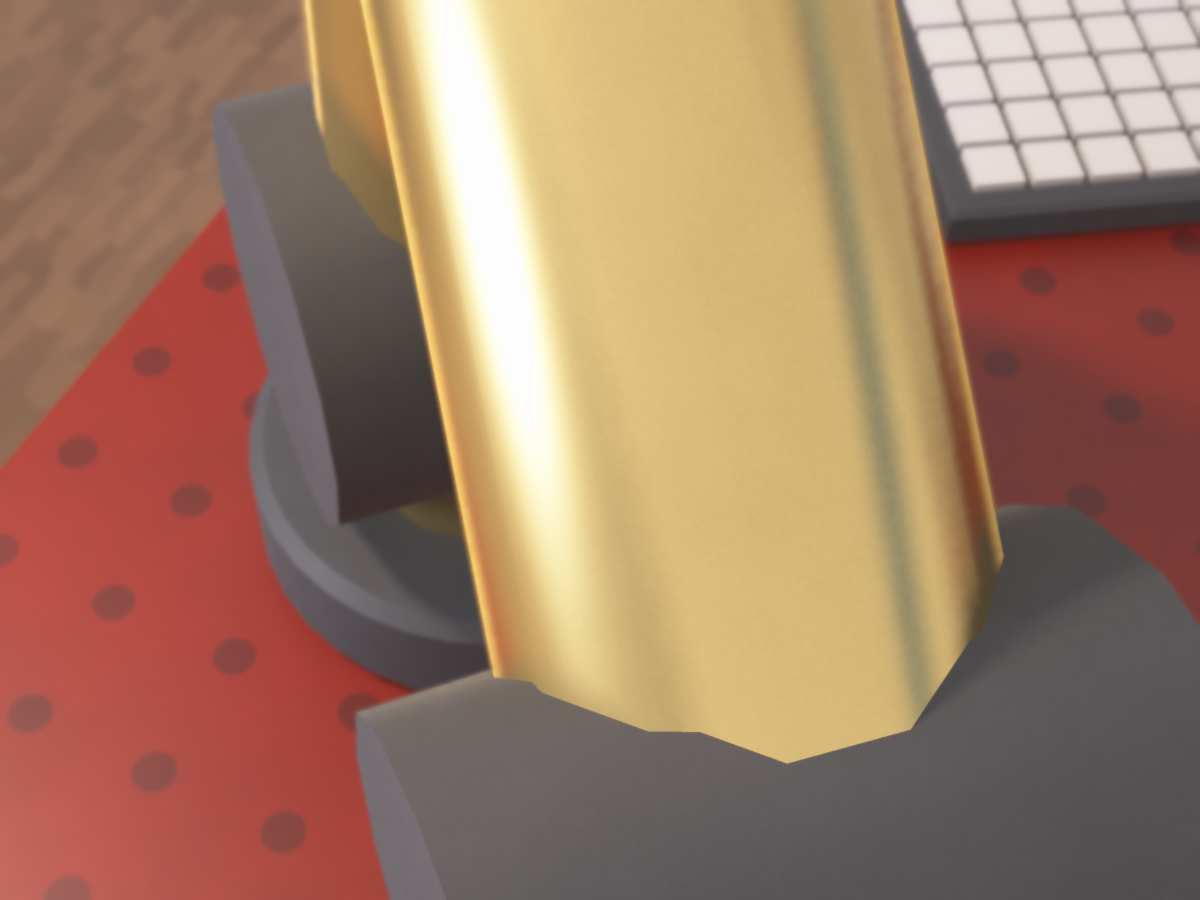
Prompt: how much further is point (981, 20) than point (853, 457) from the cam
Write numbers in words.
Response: thirty-nine centimetres

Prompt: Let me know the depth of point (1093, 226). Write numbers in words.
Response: fifty-nine centimetres

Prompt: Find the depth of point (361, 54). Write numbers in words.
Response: thirty-six centimetres

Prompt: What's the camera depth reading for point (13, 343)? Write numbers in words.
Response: one hundred thirty-four centimetres

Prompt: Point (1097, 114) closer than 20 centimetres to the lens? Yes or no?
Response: no

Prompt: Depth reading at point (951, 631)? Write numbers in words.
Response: twenty-five centimetres

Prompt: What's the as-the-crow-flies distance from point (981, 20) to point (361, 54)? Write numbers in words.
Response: thirty-three centimetres

